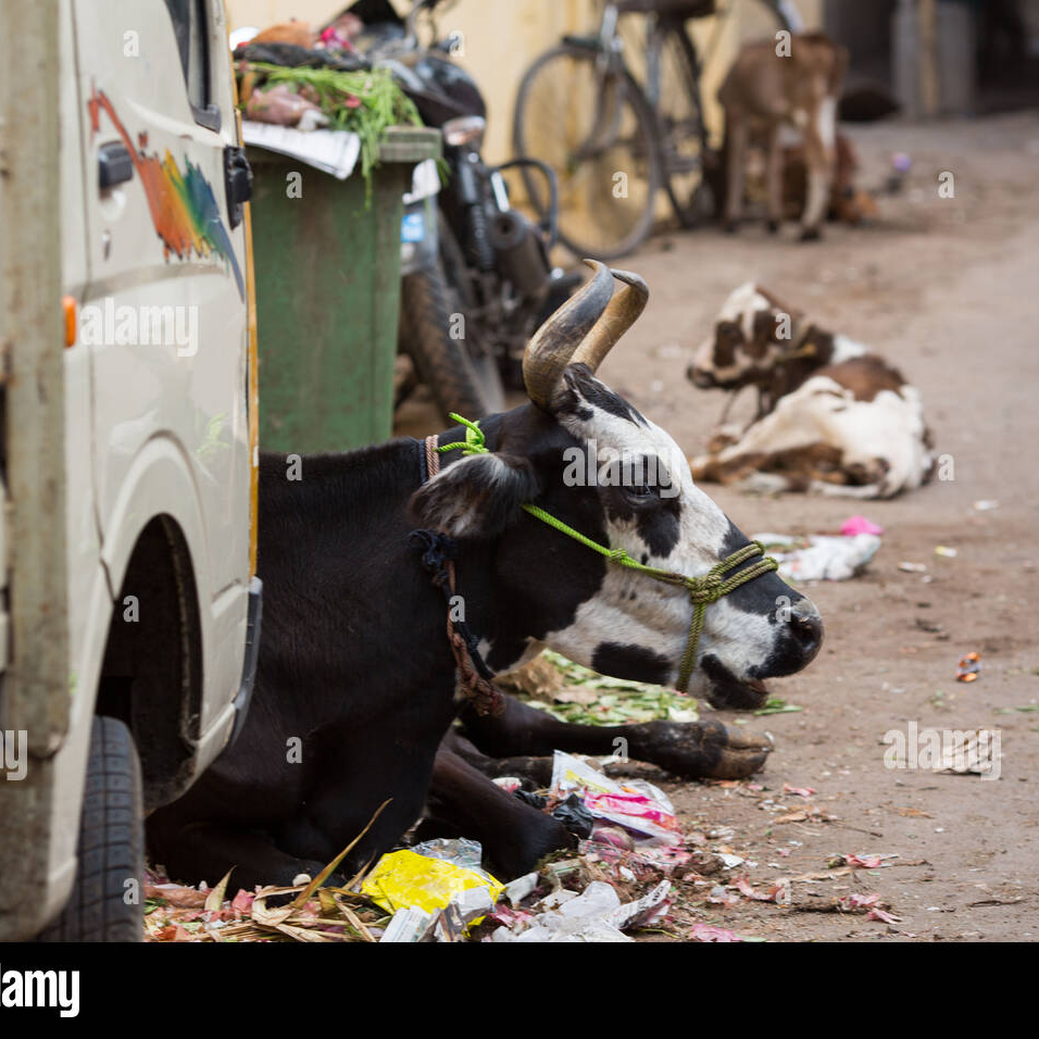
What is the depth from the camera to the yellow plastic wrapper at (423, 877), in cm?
357.8
